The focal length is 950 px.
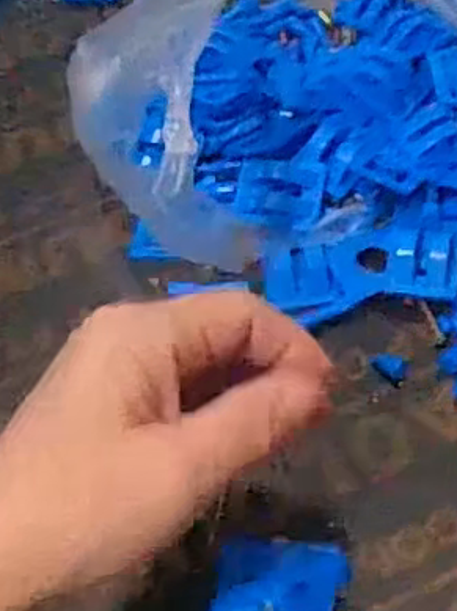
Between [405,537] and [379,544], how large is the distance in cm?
1.1

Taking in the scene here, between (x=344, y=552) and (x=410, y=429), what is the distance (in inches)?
2.38

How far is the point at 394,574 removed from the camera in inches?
13.91

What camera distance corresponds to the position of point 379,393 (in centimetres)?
39.3

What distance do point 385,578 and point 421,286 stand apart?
5.15 inches

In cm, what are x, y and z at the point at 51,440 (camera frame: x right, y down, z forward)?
(-4.9, 3.7, 27.0)

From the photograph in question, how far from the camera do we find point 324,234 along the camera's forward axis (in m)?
0.441

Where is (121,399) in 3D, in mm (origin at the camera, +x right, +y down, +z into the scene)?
(-29, 26, 269)

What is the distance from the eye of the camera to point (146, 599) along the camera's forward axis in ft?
1.175

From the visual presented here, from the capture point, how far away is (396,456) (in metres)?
0.384

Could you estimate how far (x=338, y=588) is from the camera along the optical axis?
35.1 centimetres

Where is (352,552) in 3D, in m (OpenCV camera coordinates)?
(0.048, 0.095, 0.361)

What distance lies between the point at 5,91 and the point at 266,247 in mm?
197

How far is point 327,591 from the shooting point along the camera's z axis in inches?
13.79

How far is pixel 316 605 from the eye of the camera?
349 millimetres

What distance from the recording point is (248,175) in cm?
46.0

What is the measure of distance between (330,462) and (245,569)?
0.055 meters
